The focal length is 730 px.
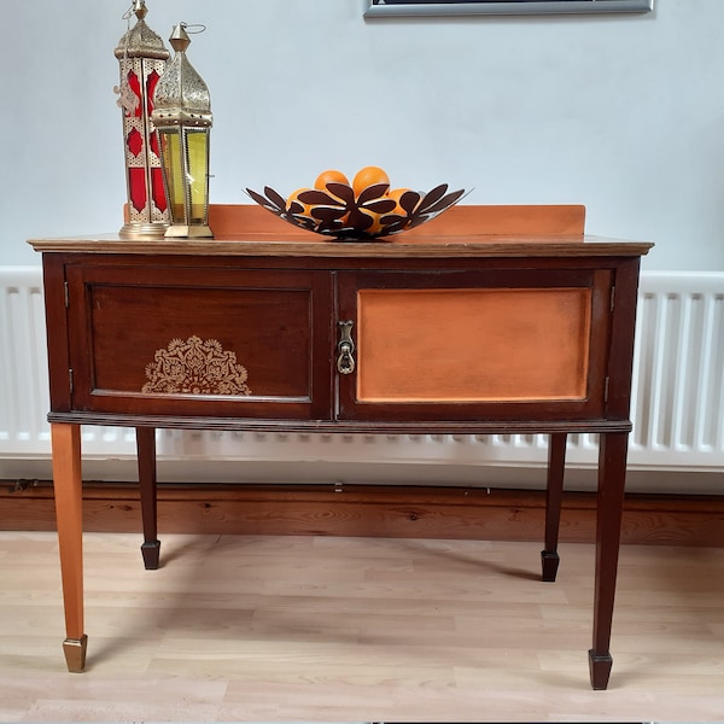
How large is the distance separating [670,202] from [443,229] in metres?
0.57

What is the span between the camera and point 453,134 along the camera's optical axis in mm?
1580

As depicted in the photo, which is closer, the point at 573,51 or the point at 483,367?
the point at 483,367

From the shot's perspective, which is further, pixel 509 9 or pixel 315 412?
pixel 509 9

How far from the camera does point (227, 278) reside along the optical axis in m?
1.06

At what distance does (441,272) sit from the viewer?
1039mm

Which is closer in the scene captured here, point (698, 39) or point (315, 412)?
point (315, 412)

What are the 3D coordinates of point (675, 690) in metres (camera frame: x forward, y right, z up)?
(1.18, 0.51, -0.53)

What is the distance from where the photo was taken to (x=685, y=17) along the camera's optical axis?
1517mm

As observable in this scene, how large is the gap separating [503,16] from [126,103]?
826 millimetres

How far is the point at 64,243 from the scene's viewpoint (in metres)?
1.06

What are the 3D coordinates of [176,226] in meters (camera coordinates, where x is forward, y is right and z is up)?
(1.14, -0.29, 0.21)

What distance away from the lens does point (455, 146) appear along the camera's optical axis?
1.58 m

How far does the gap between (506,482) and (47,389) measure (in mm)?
1073

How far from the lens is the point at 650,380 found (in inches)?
60.7

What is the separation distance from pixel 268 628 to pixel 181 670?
185 mm

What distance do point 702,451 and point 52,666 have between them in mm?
1331

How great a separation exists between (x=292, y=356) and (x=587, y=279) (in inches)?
17.3

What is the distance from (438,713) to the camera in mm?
1122

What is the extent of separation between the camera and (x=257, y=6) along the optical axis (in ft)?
5.10

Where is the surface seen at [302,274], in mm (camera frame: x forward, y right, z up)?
(1046, -86, 126)
